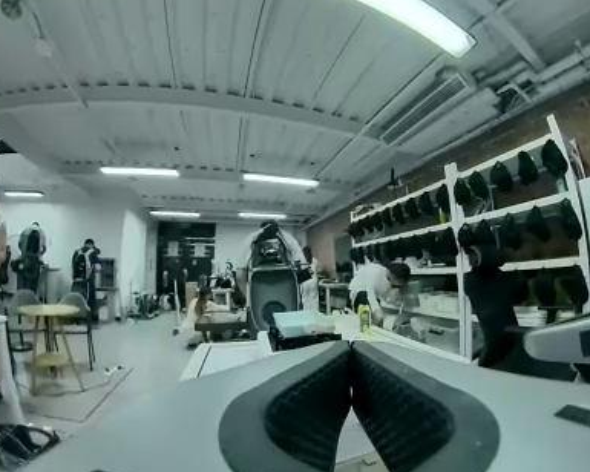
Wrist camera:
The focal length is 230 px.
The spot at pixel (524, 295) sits 116 cm from the camera.
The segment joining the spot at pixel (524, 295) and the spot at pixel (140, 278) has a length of 686 cm.
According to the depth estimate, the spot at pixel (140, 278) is 532 cm from the camera.
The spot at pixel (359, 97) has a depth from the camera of 239 cm.
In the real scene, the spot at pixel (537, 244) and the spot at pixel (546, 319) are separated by 84 cm, point to point.
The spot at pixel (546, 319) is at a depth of 101 cm.
